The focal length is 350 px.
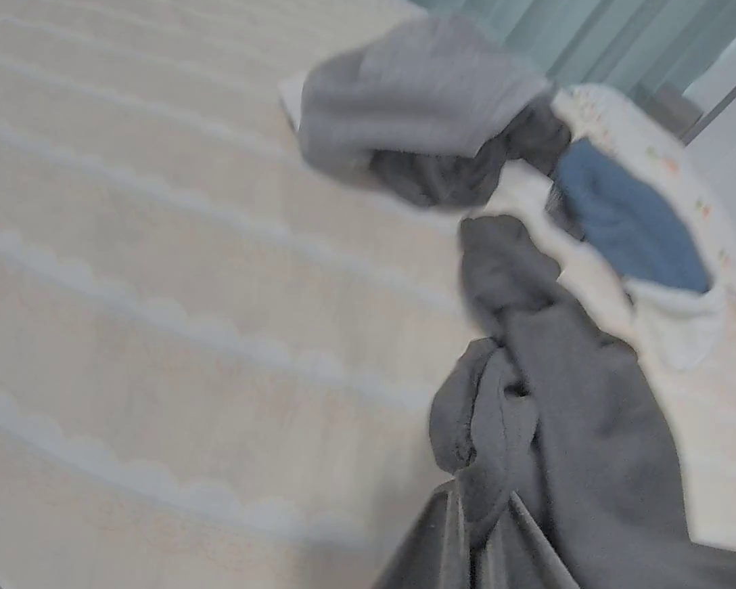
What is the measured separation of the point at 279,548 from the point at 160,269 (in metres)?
0.154

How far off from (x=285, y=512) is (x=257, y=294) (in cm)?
11.3

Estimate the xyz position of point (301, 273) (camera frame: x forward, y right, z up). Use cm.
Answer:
(21.8, -4.1, 1.3)

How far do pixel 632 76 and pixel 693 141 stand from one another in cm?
46.6

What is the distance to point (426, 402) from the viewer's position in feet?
0.632

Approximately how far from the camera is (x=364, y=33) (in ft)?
1.684

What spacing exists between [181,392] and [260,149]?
0.618ft

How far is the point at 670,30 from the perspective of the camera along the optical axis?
0.803 metres

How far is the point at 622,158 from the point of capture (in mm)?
513

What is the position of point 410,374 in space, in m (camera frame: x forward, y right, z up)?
(0.200, 0.024, -0.046)

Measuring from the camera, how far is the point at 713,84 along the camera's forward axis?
0.750 m

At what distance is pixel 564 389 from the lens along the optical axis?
17.6 centimetres

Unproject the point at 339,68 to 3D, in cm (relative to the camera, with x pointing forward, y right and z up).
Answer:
(26.1, -3.1, 18.0)

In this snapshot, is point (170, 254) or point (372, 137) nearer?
point (170, 254)

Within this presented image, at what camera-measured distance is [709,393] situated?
0.922ft

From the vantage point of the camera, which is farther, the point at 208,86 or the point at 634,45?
the point at 634,45

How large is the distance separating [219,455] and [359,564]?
0.080 meters

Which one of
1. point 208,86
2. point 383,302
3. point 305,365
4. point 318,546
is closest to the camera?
point 318,546

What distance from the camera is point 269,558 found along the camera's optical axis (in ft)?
0.432

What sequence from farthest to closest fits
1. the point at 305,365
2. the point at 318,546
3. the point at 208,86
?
the point at 208,86 → the point at 305,365 → the point at 318,546

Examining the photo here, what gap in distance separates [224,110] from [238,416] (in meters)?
0.250

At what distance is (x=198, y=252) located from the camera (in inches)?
8.10
